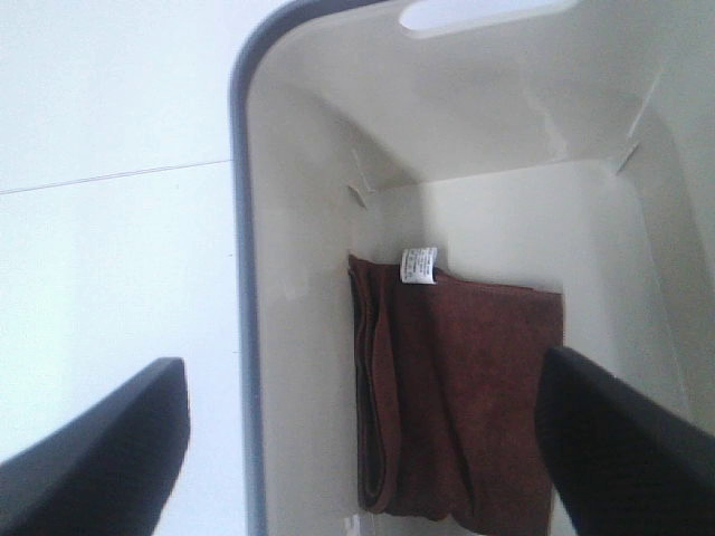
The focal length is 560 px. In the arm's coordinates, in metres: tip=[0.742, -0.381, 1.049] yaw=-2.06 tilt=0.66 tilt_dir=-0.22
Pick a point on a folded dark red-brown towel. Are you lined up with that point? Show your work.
Folded dark red-brown towel: at (458, 391)
Where the gripper would land if lowered vertically: (430, 399)
Gap right in the image ≈ 0.019 m
Gap up in the image ≈ 0.005 m
Image right, in the arm's axes = (cos(yaw), sin(yaw)) = (cos(-2.06), sin(-2.06)) = (-0.470, -0.883)
Image up, in the arm's axes = (-sin(yaw), cos(yaw)) = (0.883, -0.470)
Move = gap right × image right + gap up × image up = 0.019 × (-0.470, -0.883) + 0.005 × (0.883, -0.470) = (-0.005, -0.019) m
Goal = tip + move = (0.742, -0.381) + (-0.005, -0.019) = (0.737, -0.400) m
Distance to move = √((-0.005)² + (-0.019)²) = 0.01965 m
Lined up (within 0.02 m)? 0.01965 < 0.02, so yes
